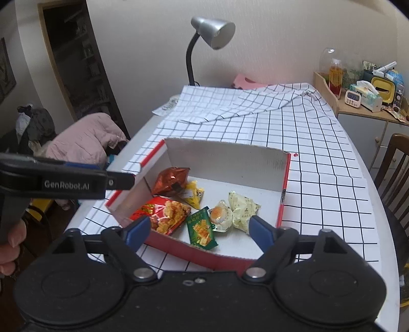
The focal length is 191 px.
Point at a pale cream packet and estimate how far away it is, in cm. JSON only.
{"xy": [243, 208], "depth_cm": 31.9}
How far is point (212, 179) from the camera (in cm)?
45.1
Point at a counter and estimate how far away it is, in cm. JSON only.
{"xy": [320, 179], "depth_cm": 39.0}
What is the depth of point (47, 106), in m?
1.401
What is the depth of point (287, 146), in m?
0.502
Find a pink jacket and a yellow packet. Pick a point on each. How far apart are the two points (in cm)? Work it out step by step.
Pink jacket: at (87, 139), depth ≈ 93.2 cm
Yellow packet: at (194, 196), depth ≈ 39.1 cm
Gap across the image ≈ 67.5 cm
Depth gap = 93.2 − 39.1 = 54.1 cm
Distance = √(gap across the image² + depth gap²) = √(67.5² + 54.1²) = 86.5 cm
